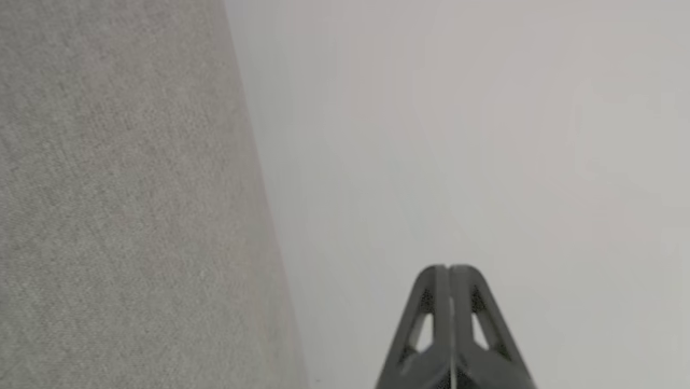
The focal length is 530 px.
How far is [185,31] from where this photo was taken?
334mm

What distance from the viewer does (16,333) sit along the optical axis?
0.646ft

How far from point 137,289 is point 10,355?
0.233 ft

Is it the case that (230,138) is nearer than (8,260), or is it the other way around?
(8,260)

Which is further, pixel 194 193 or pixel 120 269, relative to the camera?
pixel 194 193

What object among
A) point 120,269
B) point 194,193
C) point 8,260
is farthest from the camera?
point 194,193

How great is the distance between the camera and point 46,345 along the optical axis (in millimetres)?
209

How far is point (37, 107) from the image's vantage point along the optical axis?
0.705 ft

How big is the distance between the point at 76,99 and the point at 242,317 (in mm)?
189

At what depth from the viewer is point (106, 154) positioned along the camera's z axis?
0.249 metres

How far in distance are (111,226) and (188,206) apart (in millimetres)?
69

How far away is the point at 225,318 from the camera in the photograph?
34.8cm

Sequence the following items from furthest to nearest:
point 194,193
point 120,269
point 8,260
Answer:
point 194,193
point 120,269
point 8,260

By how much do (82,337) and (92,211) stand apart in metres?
0.050

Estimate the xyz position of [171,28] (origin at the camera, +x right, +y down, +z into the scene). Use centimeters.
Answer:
(-9.0, -8.9, 31.6)

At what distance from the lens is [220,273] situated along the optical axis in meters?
0.347

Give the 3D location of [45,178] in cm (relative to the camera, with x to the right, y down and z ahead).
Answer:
(-10.6, -0.5, 21.5)

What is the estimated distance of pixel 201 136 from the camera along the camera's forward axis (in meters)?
0.338

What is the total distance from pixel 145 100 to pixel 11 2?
79mm

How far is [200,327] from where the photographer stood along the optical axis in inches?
12.42

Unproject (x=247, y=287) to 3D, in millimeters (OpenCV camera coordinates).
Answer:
(-66, 65, 390)

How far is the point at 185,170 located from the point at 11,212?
0.120 meters
